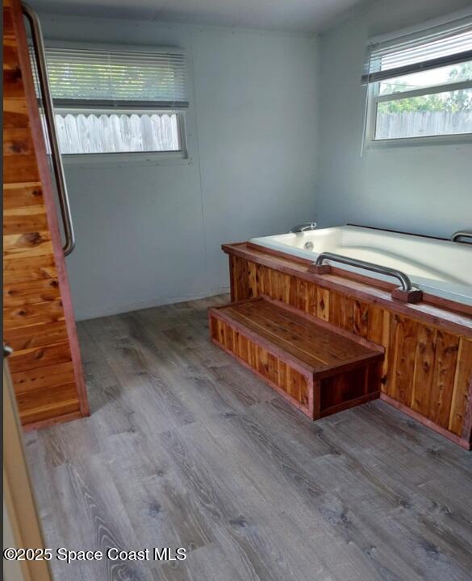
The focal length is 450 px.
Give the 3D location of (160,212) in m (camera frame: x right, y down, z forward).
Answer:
(-0.57, -0.60, 3.39)

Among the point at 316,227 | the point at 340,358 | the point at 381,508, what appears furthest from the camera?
the point at 316,227

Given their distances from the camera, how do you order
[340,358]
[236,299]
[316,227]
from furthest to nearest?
[316,227]
[236,299]
[340,358]

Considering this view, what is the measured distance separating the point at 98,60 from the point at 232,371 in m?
2.21

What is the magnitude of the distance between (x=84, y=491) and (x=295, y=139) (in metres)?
3.12

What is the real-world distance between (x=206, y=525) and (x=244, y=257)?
5.92 ft

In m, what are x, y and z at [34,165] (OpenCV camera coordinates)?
(-0.77, -0.48, 1.71)

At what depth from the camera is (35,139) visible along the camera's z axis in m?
1.68

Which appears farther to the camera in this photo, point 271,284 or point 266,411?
point 271,284

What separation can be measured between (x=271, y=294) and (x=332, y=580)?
175cm

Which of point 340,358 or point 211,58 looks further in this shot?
point 211,58

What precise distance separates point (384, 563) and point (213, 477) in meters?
0.64

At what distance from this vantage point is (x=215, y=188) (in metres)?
3.54

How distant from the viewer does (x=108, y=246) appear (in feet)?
10.7

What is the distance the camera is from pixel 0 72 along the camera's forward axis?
483mm

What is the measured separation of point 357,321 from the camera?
7.14ft

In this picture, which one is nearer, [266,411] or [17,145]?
[17,145]

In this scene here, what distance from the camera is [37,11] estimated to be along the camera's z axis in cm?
271

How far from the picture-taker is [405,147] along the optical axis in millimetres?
3033

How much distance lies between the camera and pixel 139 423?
6.57 ft

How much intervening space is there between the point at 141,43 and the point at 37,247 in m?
1.96

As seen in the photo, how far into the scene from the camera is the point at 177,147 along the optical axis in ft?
11.1

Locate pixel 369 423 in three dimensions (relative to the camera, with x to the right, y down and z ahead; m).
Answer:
(0.58, 0.58, 1.94)
